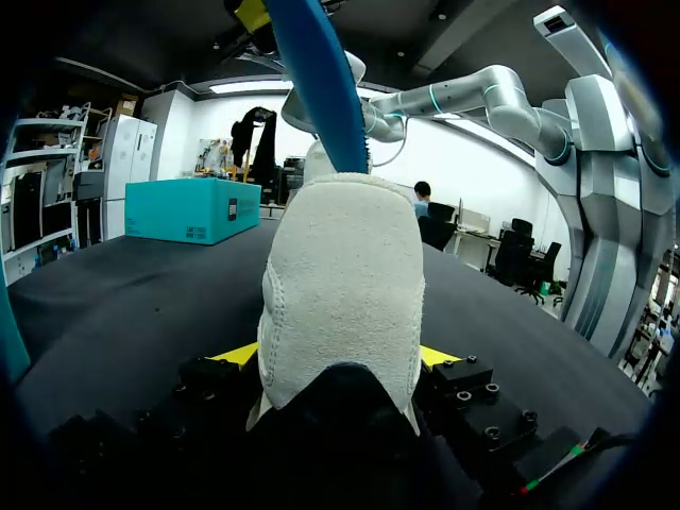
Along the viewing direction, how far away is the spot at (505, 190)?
3173 millimetres
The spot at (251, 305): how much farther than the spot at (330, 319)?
153 millimetres
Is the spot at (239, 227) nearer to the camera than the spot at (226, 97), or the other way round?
the spot at (239, 227)
